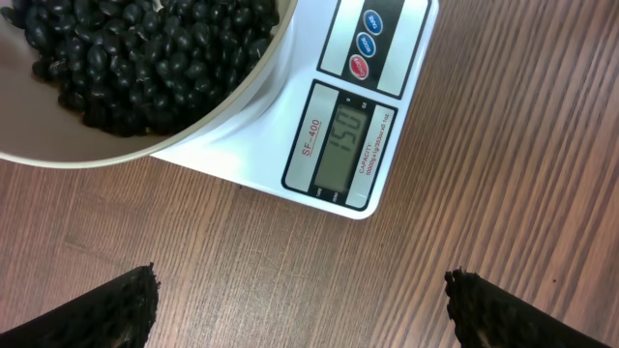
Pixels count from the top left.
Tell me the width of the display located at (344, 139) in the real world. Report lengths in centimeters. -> 1.9 cm
